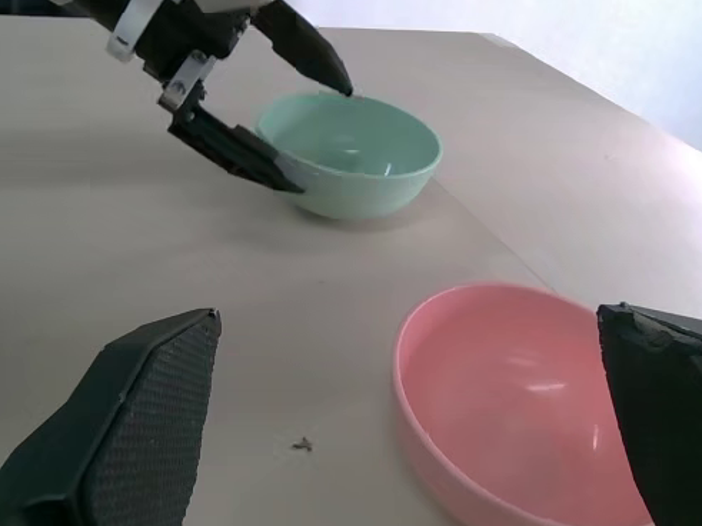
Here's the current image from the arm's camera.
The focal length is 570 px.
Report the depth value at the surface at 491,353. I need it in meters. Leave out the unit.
0.285
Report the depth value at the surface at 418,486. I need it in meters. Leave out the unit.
0.239
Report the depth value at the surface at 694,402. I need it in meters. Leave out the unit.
0.071
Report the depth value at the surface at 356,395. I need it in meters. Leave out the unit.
0.274
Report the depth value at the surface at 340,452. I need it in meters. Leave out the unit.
0.247
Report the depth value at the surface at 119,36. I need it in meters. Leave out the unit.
0.257
